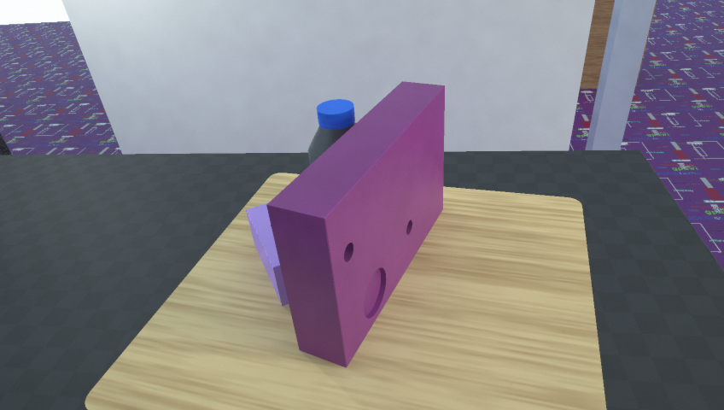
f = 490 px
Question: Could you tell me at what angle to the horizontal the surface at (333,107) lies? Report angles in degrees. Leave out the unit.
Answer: 0

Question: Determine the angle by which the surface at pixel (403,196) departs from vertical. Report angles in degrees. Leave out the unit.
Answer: 0

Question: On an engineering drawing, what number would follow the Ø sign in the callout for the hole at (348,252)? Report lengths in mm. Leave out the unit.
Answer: 12

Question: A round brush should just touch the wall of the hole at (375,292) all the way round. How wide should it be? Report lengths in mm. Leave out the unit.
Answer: 37

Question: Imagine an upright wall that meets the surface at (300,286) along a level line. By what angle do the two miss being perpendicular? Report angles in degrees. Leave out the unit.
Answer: 90

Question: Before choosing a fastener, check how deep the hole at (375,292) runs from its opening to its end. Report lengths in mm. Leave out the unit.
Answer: 4

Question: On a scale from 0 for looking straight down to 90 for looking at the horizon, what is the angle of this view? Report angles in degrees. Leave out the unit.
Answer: 56

